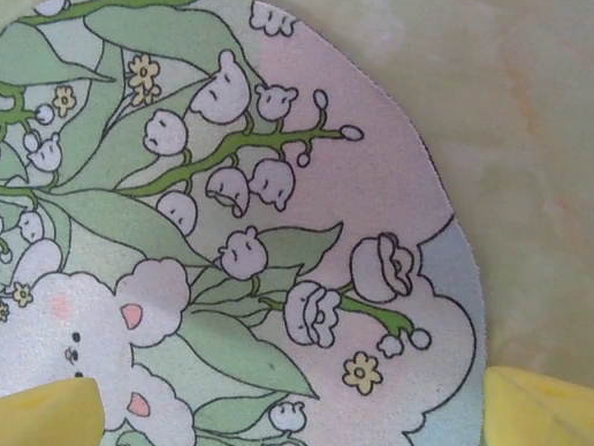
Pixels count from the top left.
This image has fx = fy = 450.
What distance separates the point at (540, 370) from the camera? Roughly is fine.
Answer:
It's about 0.09 metres away.
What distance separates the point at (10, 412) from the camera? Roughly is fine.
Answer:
It's about 0.07 metres away.
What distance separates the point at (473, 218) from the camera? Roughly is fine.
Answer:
It's about 0.09 metres away.
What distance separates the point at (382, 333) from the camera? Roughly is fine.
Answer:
It's about 0.10 metres away.
